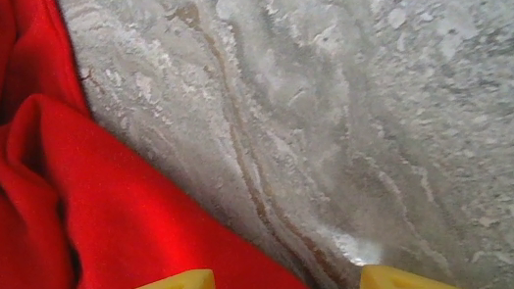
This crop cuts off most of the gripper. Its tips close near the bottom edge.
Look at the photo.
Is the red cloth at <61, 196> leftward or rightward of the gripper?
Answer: left
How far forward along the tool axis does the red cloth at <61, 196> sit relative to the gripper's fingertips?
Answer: 49 mm
